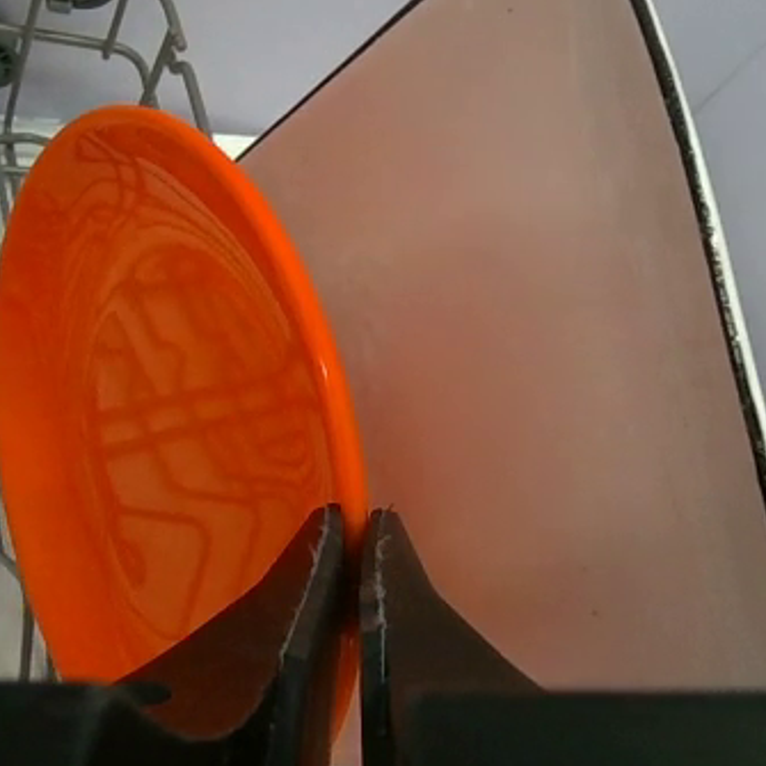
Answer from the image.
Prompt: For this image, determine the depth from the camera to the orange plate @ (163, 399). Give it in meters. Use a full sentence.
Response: The depth of the orange plate @ (163, 399) is 0.200 m.

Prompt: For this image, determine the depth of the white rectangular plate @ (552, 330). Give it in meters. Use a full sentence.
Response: The depth of the white rectangular plate @ (552, 330) is 0.161 m.

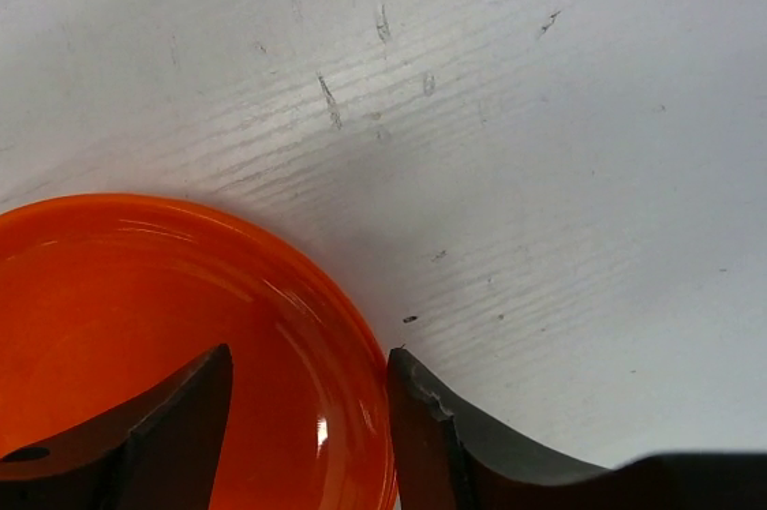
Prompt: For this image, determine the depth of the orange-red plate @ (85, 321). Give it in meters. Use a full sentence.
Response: The depth of the orange-red plate @ (85, 321) is 0.160 m.

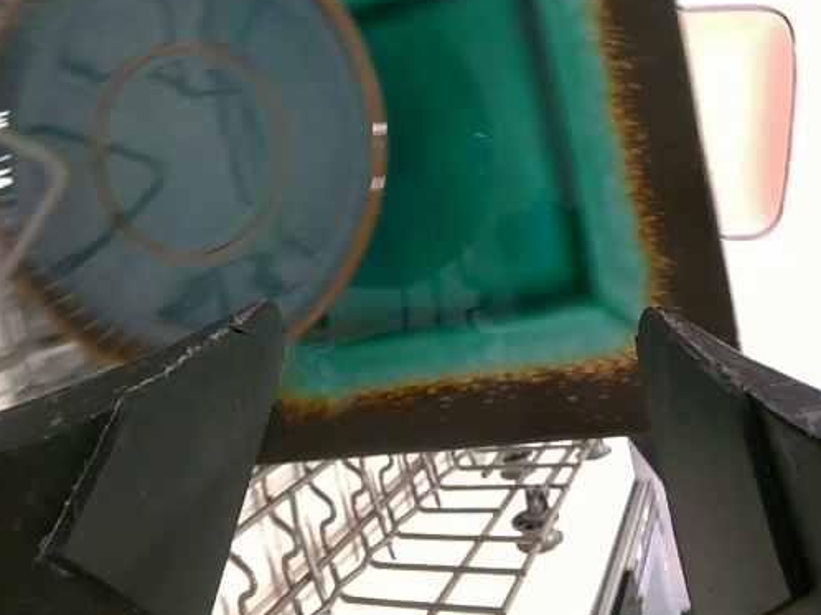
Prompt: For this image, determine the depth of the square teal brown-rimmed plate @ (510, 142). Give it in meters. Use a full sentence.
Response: The depth of the square teal brown-rimmed plate @ (510, 142) is 0.223 m.

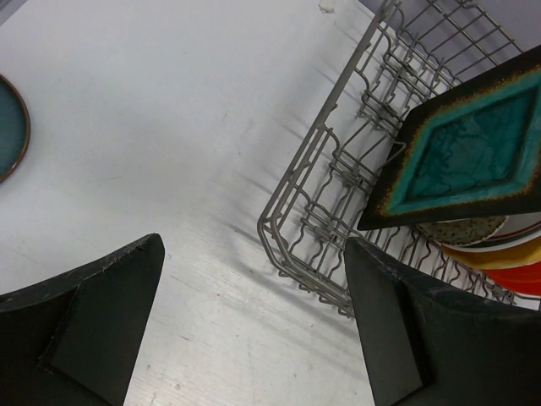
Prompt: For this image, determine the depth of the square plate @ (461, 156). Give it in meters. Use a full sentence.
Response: The depth of the square plate @ (461, 156) is 0.346 m.

